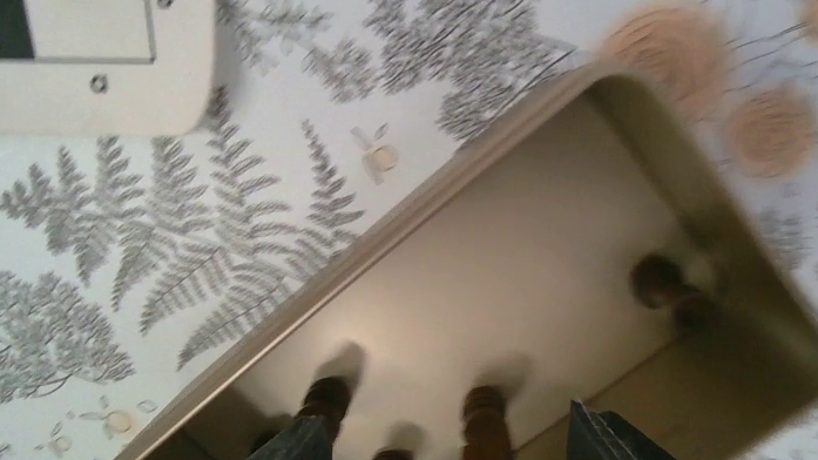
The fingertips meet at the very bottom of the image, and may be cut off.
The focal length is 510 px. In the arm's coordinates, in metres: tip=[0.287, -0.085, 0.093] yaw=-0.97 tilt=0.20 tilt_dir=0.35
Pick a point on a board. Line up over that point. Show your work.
Board: pixel (83, 51)
Going straight down, the gripper lands at: (451, 302)
Offset right in the image ≈ -0.112 m
Offset up in the image ≈ 0.084 m
Image right, in the arm's axes = (cos(yaw), sin(yaw)) = (cos(-0.97), sin(-0.97)) = (0.565, -0.825)
Image up, in the arm's axes = (-sin(yaw), cos(yaw)) = (0.825, 0.565)
Move = offset right × image right + offset up × image up = -0.112 × (0.565, -0.825) + 0.084 × (0.825, 0.565) = (0.006, 0.140) m
Target = tip + move = (0.287, -0.085) + (0.006, 0.140) = (0.293, 0.055) m
Distance to move = √(0.006² + 0.140²) = 0.140 m
Lined up to begin with (within 0.02 m)? 0.140 ≥ 0.02, so no
